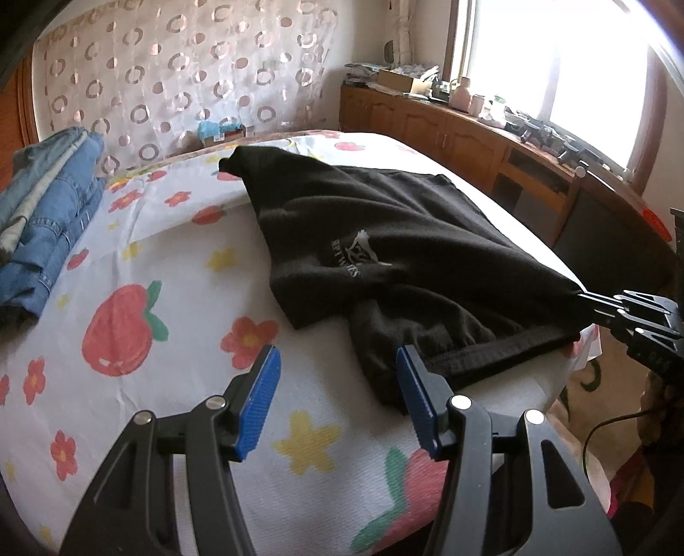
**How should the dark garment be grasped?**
Gently pinch it by an edge.

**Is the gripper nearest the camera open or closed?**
It is open.

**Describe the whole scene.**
A dark garment lies on a bed with a white sheet printed with fruit and flowers, and another gripper on the right is at its edge. Folded denim is on the left side of the bed. A wooden cabinet and desk with assorted items stand by a bright window in the background.

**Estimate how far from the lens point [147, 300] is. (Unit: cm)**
Looks like 15.2 cm.

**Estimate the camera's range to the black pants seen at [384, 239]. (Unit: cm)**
Approximately 15.6 cm.

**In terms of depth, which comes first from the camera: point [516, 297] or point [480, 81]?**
Point [516, 297] is in front.

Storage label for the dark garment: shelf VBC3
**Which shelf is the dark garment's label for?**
VBC3

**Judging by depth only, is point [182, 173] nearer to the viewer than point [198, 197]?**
no

